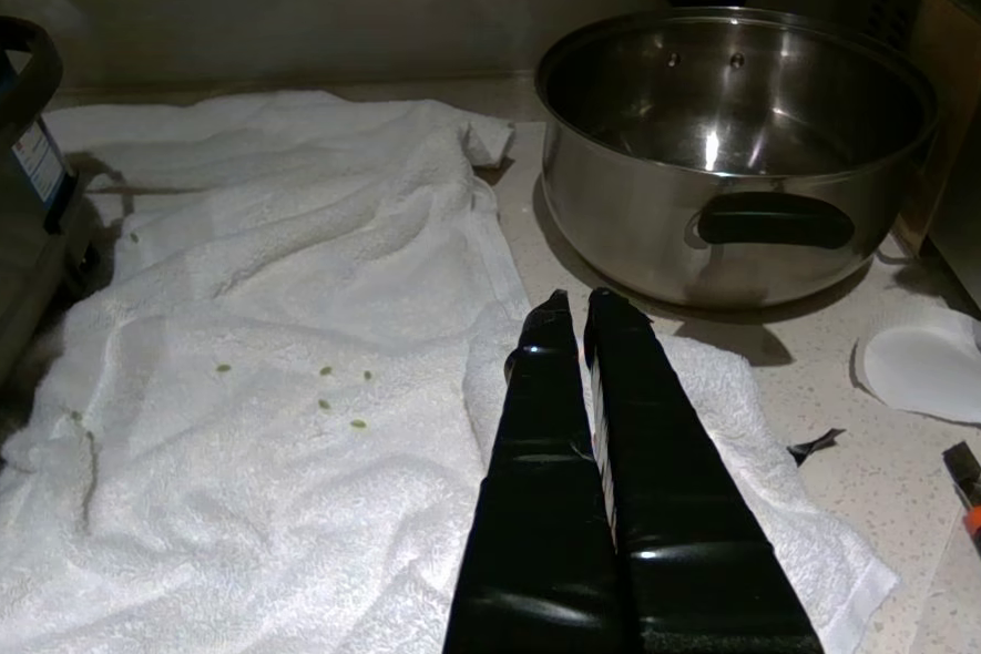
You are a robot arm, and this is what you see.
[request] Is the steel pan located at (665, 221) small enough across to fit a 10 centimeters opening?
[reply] Nope
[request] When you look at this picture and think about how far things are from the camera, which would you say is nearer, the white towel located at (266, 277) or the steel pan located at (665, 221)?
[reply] Out of the white towel located at (266, 277) and the steel pan located at (665, 221), closest to the camera is the steel pan.
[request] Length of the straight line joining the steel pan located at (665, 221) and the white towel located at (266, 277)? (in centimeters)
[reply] Measured point to point, the steel pan located at (665, 221) and the white towel located at (266, 277) are 25.4 centimeters apart.
